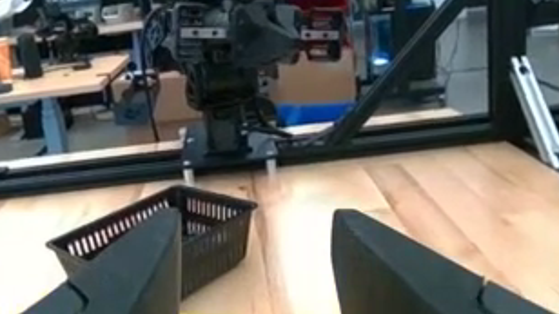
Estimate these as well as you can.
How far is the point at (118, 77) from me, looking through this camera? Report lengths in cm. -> Depth: 223.0 cm.
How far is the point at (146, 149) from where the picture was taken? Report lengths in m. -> The point at (146, 149) sits about 0.891 m away.
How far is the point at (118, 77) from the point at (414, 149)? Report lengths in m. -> Roughly 1.676 m.
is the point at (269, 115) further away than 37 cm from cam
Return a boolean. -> true
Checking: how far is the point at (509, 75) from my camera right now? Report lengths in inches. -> About 30.3 in.
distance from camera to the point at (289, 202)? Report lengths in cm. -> I'd estimate 65.8 cm.
